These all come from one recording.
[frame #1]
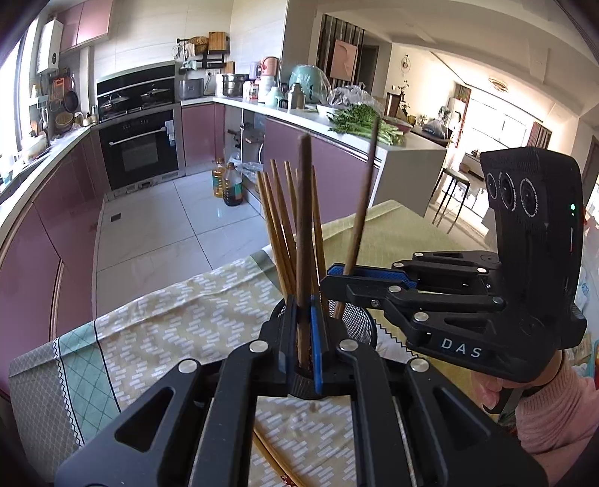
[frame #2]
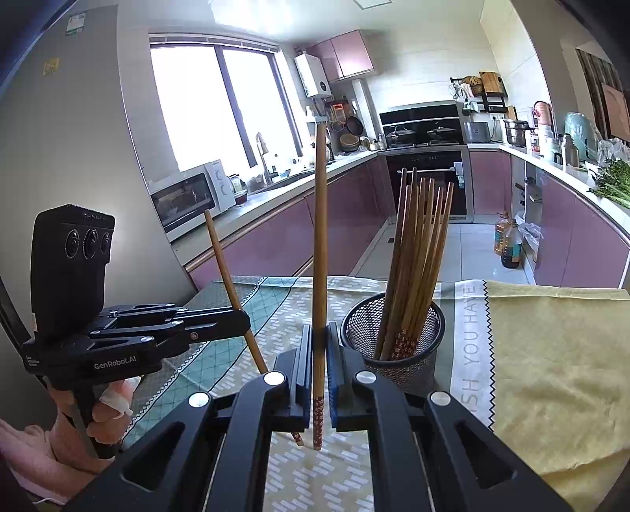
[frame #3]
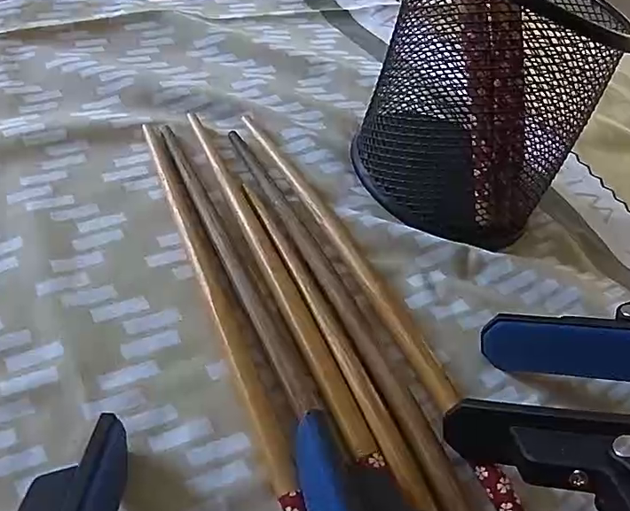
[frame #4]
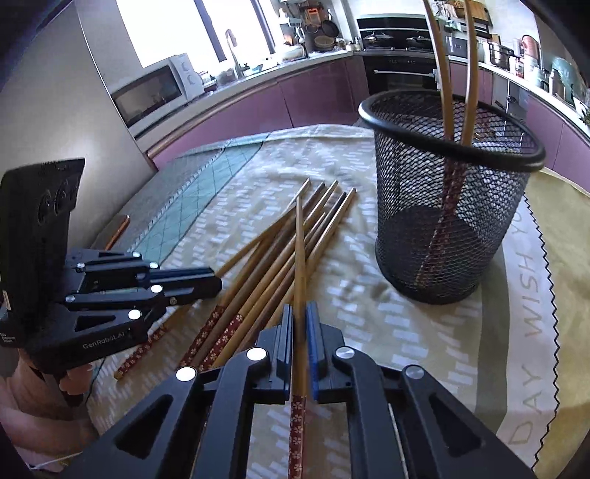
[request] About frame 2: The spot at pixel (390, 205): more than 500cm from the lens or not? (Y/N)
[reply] N
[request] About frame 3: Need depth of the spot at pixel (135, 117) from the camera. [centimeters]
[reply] 20.1cm
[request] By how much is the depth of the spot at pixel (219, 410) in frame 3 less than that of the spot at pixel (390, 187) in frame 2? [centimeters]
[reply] 209.0cm
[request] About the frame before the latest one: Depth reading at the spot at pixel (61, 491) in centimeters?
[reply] 8.2cm
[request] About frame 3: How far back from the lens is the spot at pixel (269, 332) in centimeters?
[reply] 15.1cm
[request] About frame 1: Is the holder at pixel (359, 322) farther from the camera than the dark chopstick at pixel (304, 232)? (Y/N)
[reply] Y
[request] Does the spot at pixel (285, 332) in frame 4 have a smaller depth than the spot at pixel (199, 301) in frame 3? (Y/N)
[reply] Y
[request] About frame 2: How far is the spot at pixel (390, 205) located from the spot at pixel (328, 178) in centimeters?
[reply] 116.5cm
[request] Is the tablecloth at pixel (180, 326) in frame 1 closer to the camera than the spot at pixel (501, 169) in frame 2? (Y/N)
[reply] Y
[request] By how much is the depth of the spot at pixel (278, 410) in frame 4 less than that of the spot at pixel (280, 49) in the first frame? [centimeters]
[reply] 116.8cm
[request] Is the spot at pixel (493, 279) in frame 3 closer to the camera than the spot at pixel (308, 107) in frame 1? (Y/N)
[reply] Y
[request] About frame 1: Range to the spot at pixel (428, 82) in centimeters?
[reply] 390.9cm
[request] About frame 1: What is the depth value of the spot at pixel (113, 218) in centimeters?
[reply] 147.9cm
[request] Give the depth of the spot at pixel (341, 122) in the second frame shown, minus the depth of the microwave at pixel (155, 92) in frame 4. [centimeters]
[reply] 182.2cm
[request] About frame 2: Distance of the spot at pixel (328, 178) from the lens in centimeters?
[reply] 139.5cm
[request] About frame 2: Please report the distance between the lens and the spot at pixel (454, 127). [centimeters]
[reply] 180.3cm
